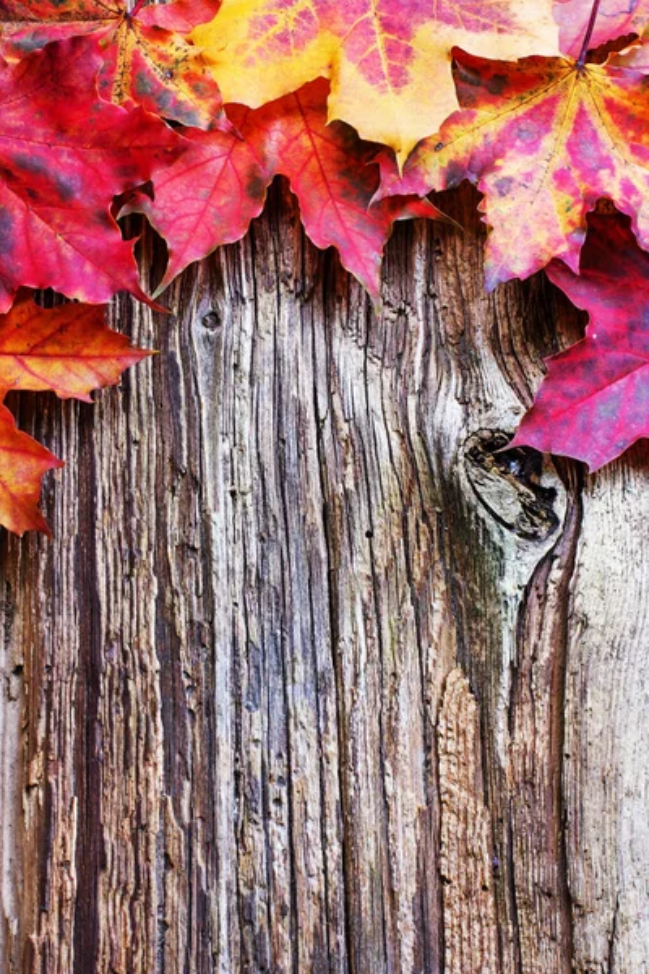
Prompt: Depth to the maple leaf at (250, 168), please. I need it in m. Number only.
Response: 0.410

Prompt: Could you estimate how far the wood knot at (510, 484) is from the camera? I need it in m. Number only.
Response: 0.412

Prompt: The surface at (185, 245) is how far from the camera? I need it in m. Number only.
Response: 0.405

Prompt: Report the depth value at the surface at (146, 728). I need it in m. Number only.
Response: 0.414

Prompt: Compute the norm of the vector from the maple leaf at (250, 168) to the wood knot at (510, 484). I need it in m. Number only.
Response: 0.128

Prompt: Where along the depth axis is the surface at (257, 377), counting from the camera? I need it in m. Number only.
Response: 0.426

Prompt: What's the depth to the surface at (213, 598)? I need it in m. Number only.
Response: 0.418

